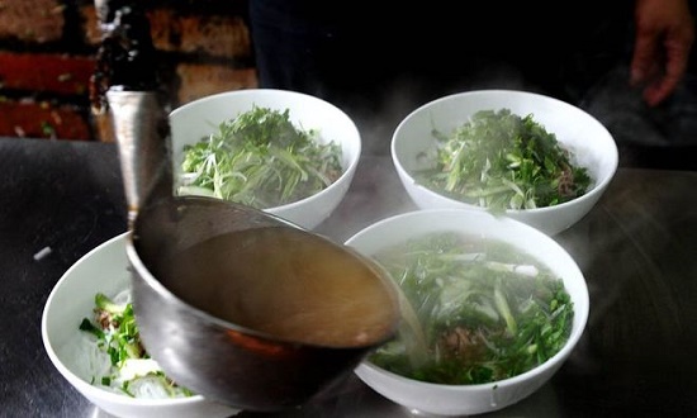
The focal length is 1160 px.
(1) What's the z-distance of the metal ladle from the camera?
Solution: ~78.9 centimeters
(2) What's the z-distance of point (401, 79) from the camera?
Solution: ~123.8 centimeters
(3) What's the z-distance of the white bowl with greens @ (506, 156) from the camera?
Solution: ~99.2 centimeters
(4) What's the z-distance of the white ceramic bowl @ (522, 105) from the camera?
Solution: ~108.8 centimeters
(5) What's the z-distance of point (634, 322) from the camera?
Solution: ~90.3 centimeters
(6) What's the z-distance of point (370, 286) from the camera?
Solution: ~79.6 centimeters
